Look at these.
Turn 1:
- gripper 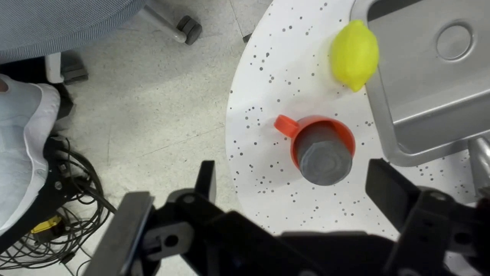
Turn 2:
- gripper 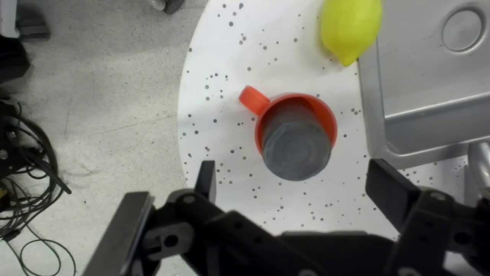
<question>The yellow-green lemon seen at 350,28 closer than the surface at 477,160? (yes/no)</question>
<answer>yes</answer>
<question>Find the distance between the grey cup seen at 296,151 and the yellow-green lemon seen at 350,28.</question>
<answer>Estimated: 9 cm.</answer>
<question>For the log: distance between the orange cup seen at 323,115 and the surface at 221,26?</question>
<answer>Roughly 10 cm.</answer>
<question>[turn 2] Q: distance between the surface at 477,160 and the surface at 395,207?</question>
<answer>My estimate is 14 cm.</answer>
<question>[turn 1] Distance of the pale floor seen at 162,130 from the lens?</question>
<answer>The camera is 91 cm from the pale floor seen at 162,130.</answer>
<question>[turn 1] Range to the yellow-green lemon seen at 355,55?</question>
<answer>Its depth is about 23 cm.</answer>
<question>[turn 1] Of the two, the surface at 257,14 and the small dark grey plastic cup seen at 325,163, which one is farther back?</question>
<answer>The surface at 257,14 is the more distant one.</answer>
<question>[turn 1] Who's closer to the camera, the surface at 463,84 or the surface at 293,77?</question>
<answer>That's the surface at 293,77.</answer>
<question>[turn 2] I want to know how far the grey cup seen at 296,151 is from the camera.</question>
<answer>17 cm.</answer>
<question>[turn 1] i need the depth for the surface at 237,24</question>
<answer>I'd estimate 80 cm.</answer>
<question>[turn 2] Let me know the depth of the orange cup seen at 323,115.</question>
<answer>Estimated at 19 cm.</answer>
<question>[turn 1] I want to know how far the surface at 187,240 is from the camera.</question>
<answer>The depth is 12 cm.</answer>
